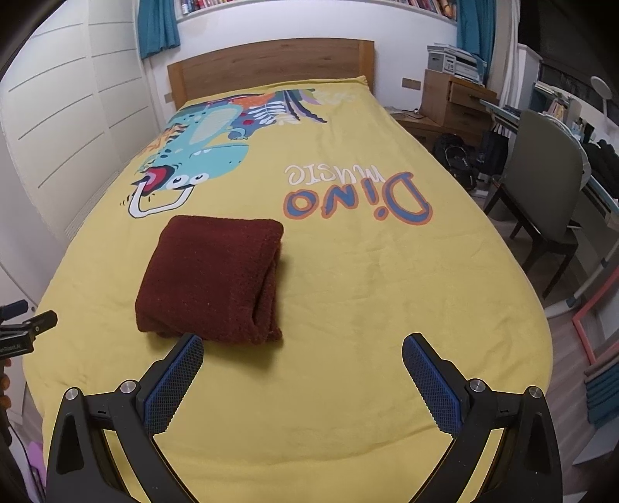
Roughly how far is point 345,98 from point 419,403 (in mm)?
1467

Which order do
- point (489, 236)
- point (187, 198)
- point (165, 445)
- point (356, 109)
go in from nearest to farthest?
point (165, 445)
point (489, 236)
point (187, 198)
point (356, 109)

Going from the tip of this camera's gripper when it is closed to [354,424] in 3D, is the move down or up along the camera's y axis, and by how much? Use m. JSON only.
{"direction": "down", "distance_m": 0.176}

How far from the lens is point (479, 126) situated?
124.1 cm

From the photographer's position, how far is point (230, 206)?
55.1 cm

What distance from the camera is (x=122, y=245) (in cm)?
50.6

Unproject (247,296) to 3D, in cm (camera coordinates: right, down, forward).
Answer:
(-8.2, 4.7, 32.3)

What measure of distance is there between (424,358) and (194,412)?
332mm

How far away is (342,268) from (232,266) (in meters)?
0.189

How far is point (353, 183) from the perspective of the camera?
1.948ft

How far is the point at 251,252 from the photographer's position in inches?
13.88

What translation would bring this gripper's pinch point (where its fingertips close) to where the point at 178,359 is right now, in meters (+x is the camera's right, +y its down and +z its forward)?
(-0.053, 0.003, -0.047)

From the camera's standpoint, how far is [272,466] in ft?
0.735

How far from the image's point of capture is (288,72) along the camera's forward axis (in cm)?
130.7

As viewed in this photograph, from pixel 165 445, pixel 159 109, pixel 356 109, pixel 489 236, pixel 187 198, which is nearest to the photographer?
pixel 165 445

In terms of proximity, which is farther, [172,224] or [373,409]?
[172,224]

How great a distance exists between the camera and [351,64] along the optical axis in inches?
49.90

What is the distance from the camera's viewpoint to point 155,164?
2.637 feet

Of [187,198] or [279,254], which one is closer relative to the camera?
[279,254]

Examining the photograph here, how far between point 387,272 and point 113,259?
0.652 m

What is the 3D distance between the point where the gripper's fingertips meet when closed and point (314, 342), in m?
0.222

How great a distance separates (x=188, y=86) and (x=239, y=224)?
68.89 inches

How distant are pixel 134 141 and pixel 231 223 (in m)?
1.612

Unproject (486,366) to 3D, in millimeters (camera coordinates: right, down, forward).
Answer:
(294, 169, 281)

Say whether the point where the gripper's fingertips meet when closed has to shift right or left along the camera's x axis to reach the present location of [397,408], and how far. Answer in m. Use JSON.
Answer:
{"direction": "right", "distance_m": 0.125}

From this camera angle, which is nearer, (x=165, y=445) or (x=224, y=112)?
(x=165, y=445)

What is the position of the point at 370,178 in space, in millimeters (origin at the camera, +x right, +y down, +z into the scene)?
(177, -234, 618)
